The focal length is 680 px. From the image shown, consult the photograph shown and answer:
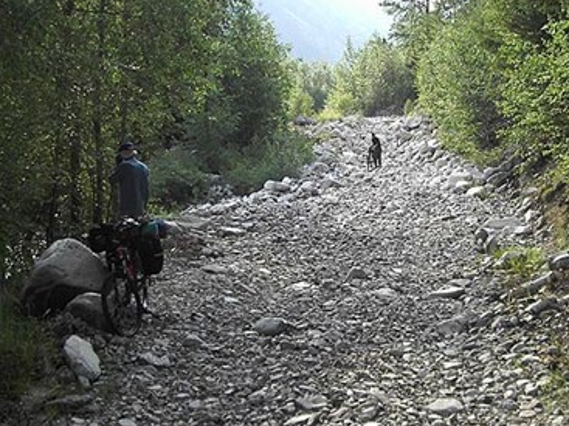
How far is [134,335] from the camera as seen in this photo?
29.0ft

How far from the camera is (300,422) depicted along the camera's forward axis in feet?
20.7

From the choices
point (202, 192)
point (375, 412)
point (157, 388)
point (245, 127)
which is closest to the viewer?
point (375, 412)

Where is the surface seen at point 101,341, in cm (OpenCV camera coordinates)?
(-218, 155, 837)

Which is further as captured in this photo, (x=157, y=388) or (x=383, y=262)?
(x=383, y=262)

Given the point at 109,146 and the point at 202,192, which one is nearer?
the point at 109,146

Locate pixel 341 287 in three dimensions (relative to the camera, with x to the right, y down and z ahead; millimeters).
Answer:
(938, 1209, 11003)

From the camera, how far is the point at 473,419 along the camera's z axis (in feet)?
20.1

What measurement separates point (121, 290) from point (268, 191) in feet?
35.4

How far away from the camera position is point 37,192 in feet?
37.2

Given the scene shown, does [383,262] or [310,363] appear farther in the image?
[383,262]

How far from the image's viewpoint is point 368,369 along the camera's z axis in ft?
24.7

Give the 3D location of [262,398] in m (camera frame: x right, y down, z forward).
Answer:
(-0.22, 1.91, 6.99)

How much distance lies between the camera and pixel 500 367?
7127mm

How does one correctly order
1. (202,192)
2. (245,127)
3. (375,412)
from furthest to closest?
(245,127) > (202,192) > (375,412)

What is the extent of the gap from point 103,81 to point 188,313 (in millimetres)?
5363

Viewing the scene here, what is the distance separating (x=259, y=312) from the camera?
32.6 feet

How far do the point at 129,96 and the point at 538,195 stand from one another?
8.73m

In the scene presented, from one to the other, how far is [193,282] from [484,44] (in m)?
12.2

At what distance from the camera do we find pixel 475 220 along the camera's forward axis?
1397 cm

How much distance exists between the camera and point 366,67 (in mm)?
52891

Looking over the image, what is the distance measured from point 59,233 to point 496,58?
10275 mm

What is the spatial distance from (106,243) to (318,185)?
1284 centimetres
